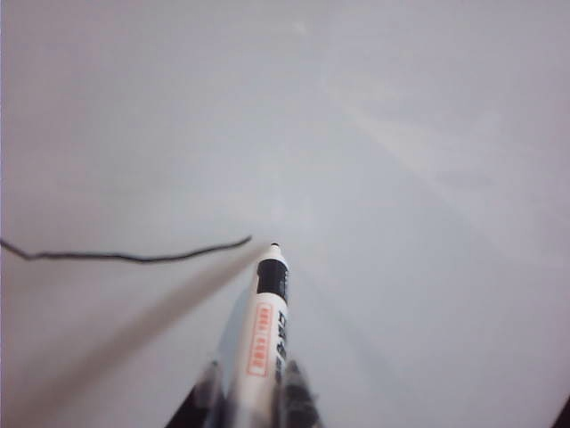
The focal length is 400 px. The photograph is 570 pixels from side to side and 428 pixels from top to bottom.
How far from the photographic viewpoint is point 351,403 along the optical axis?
0.23 metres

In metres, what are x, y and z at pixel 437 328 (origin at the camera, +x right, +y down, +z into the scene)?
(0.079, 0.062, 0.219)

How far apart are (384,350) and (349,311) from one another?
1.30 inches

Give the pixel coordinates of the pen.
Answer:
(265, 334)

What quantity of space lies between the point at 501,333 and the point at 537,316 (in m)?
0.02

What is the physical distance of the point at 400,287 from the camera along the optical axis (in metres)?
0.21

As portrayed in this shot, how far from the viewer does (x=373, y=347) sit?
0.22 metres

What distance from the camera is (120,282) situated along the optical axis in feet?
0.65

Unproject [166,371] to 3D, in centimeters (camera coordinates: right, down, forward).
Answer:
(-6.4, 8.2, 21.1)

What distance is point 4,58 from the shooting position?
0.556 ft

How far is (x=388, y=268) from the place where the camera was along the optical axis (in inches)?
8.09

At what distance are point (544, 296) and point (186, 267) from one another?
18.7 cm

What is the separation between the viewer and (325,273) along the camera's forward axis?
20.4cm

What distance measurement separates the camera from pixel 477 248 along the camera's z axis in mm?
204

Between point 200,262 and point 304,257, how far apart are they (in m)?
0.05
